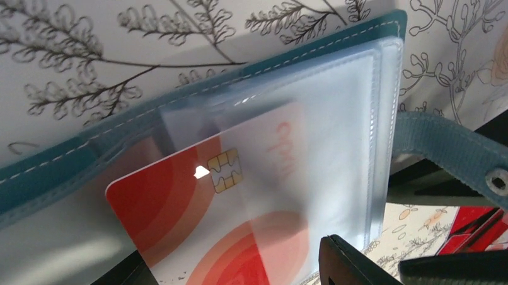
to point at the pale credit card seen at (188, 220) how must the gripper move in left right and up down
0.6in left and 1.0in up.
